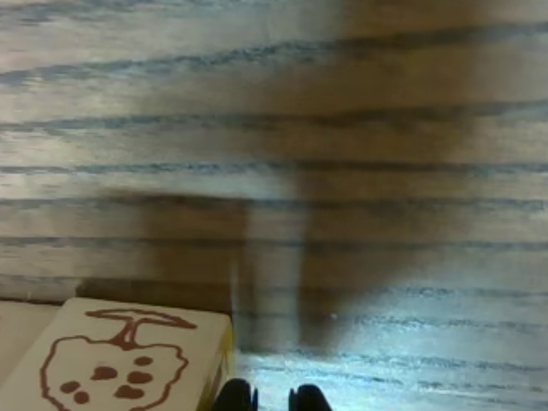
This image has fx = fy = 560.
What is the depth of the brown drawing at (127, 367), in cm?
9.1
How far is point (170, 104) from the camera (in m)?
0.084
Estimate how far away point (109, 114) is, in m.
0.086
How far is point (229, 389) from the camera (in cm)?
8.8
